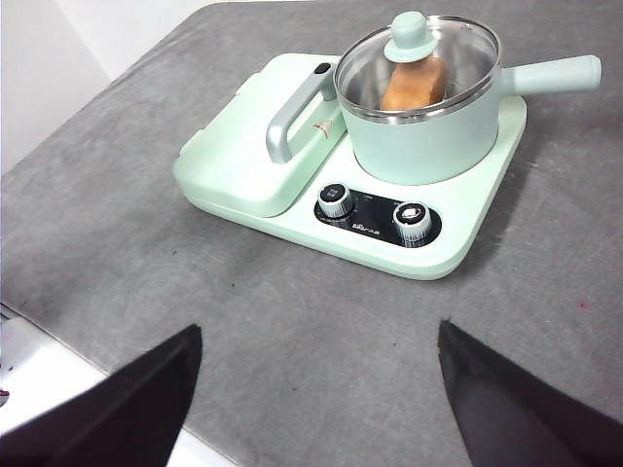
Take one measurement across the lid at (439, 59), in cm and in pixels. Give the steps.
Real size ~ 15.3 cm
Edges: (335, 86), (500, 45)
Size in pixels = sqrt((500 - 335)**2 + (86 - 45)**2) = 170 px
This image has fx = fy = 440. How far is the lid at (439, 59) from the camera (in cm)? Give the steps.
Depth = focal length * real size / size in pixels = 440 * 15.3 / 170 = 39.6 cm
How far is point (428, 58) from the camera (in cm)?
41.4
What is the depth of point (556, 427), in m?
0.072
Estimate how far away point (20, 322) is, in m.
0.559
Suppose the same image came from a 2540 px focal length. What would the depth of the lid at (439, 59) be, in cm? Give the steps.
Depth = focal length * real size / size in pixels = 2540 * 15.3 / 170 = 228.6 cm
